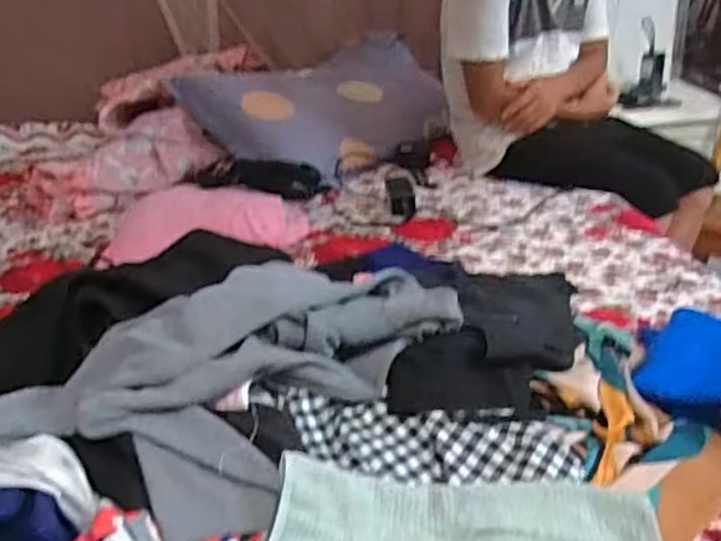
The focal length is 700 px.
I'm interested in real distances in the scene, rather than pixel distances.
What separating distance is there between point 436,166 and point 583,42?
1.361 ft

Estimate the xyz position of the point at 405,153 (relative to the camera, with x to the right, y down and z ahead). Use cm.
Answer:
(10.8, -27.5, 167.5)

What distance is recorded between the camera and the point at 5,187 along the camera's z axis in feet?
5.452

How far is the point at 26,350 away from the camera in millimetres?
706

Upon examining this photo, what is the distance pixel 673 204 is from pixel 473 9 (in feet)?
1.824

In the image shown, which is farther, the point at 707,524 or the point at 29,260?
the point at 29,260

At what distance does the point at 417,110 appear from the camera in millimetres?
1761

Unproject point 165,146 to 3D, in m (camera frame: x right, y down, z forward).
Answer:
(-0.433, -0.276, 1.593)

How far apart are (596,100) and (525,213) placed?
352mm

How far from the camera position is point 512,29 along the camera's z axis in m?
1.431

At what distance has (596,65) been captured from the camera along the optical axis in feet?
5.165

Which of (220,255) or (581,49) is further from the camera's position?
(581,49)

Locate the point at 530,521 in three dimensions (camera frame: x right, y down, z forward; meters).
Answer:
(0.143, 0.212, 0.576)

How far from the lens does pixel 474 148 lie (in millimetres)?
1537

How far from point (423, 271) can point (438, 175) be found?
540mm

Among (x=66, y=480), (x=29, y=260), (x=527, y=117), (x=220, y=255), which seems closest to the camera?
(x=66, y=480)

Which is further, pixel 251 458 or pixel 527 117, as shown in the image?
pixel 527 117

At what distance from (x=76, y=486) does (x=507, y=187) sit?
3.769 ft

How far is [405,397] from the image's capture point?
69.7 centimetres

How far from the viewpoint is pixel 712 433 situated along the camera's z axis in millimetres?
715

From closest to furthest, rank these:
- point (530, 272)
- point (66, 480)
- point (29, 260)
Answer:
point (66, 480) < point (530, 272) < point (29, 260)

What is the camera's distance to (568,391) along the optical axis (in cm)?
73.0

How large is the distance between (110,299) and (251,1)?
1.344 metres
